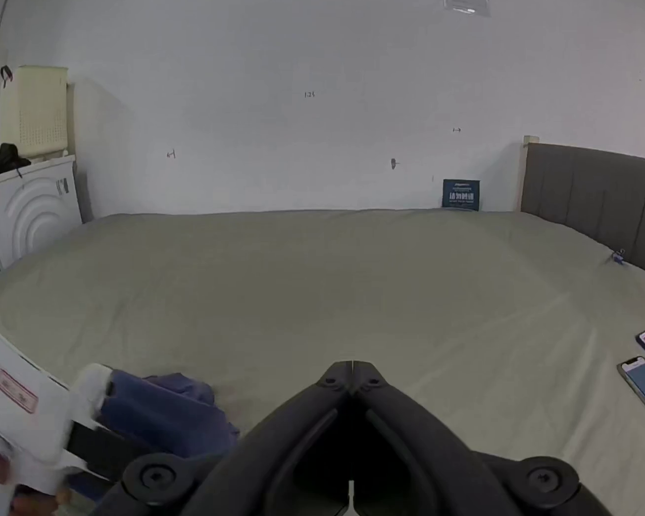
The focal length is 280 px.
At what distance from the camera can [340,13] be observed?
2.733 ft

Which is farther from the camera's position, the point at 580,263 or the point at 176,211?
the point at 176,211

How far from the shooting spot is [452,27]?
2.651 ft

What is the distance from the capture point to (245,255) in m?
0.67

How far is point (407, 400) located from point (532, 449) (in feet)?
0.85

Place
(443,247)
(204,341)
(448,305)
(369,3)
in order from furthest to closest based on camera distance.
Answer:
(369,3) → (443,247) → (448,305) → (204,341)

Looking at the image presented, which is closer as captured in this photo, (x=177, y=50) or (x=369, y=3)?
(x=369, y=3)

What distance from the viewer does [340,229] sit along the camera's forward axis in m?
0.84

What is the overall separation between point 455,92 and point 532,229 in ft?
2.11

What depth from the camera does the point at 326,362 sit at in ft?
1.12

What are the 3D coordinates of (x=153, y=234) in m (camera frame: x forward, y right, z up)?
(0.865, -0.585, 0.073)

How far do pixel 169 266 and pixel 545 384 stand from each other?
74.5cm

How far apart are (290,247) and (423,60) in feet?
3.01

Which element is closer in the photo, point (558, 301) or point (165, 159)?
point (558, 301)

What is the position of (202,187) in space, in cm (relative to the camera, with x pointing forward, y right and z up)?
(115.4, -53.8, 30.3)

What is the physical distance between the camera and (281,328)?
0.41 meters

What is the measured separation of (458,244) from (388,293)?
0.31m

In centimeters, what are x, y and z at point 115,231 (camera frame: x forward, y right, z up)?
(91.1, -81.1, 8.7)

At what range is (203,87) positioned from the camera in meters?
0.98

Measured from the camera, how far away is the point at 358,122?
3.323 ft

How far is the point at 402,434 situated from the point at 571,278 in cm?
62.2

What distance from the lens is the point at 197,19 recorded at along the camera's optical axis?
855mm

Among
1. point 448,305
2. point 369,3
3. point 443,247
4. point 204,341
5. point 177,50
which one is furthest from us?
point 177,50
